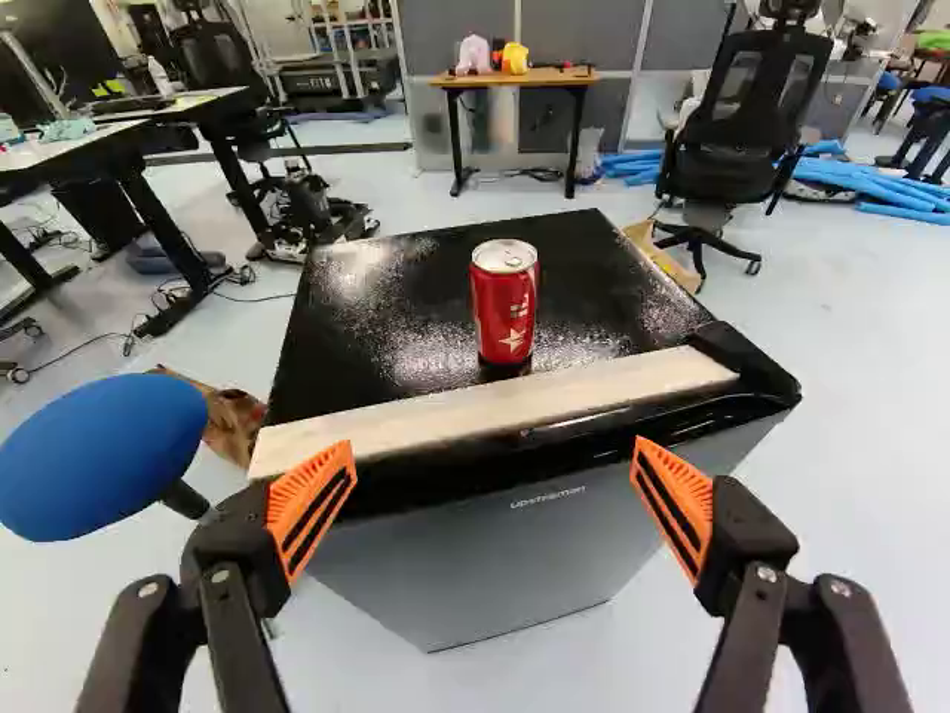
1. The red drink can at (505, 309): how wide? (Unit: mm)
55
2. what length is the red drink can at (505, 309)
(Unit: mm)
116
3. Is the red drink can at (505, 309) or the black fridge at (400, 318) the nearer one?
red drink can
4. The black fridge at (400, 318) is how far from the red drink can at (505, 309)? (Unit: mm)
154
